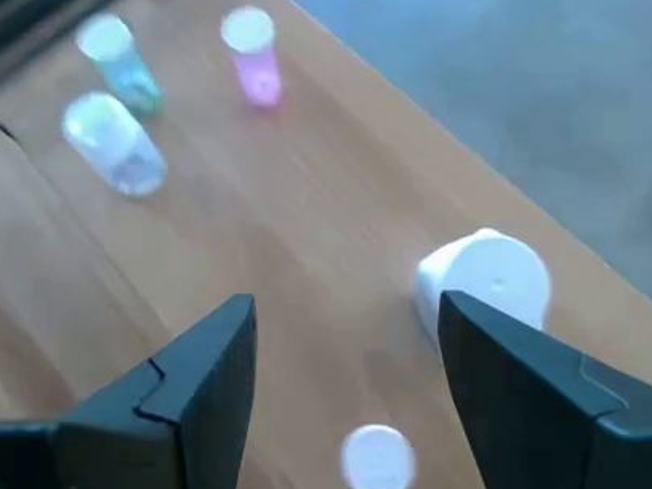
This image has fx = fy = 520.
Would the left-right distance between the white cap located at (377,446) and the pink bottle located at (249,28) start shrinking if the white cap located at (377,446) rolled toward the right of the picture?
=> No.
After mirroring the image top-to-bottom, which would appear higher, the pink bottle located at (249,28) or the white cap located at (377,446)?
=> The white cap.
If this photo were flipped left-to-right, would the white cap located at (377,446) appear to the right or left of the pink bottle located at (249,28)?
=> Left.
